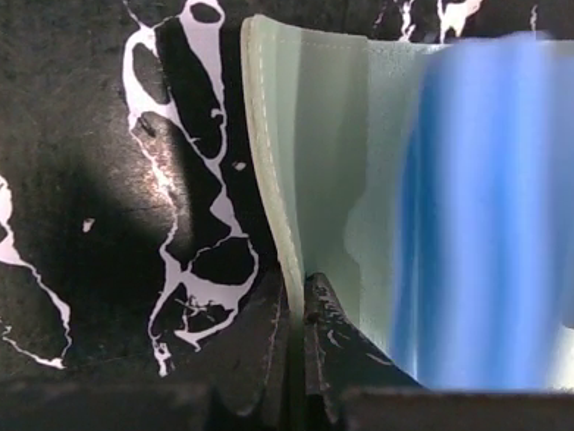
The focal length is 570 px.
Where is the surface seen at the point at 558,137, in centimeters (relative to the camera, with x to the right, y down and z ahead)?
(7.2, -2.1, 15.0)

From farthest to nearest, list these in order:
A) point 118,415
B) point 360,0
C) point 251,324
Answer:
point 360,0 > point 251,324 > point 118,415

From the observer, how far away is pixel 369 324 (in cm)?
16.4

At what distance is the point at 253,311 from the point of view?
113mm

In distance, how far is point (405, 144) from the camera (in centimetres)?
16.0

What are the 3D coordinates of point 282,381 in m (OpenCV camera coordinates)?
(-0.001, 0.024, 0.082)

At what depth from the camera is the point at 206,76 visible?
13.9cm

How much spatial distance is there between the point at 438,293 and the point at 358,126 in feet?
0.17

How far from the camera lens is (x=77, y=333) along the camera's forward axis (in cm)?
13.7

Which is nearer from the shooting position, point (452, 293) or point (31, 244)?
point (31, 244)

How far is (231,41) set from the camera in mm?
140

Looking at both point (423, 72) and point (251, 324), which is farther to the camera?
point (423, 72)

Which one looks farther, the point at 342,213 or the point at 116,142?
the point at 342,213

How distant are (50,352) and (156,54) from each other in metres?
0.07

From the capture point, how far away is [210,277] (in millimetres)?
148

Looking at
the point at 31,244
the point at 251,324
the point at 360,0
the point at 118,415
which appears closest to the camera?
the point at 118,415

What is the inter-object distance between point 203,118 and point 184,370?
0.241ft

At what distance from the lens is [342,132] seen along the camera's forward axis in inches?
5.91

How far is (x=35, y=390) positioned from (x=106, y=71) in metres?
0.11

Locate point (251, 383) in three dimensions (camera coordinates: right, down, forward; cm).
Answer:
(-0.5, 2.3, 7.8)

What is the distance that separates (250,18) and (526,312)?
0.356 feet

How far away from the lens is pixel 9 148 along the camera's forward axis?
0.12 m

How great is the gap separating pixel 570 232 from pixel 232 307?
9.3 cm
